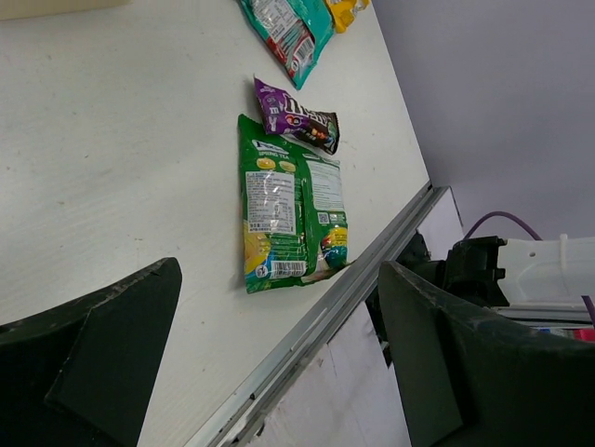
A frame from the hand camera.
Which one is more in the foreground, the spot at x=122, y=106 or the spot at x=271, y=401? Use a full sentence.
Answer:
When the spot at x=122, y=106 and the spot at x=271, y=401 are compared by distance to the camera, the closer is the spot at x=122, y=106.
Find the depth of the spot at x=223, y=257. Use a full sentence.
Answer:
Looking through the camera, the spot at x=223, y=257 is about 32.7 cm away.
Compute the depth of the spot at x=167, y=173 in camera coordinates. Use a full sentence.
Answer:
The camera sees the spot at x=167, y=173 at a depth of 29.7 cm.
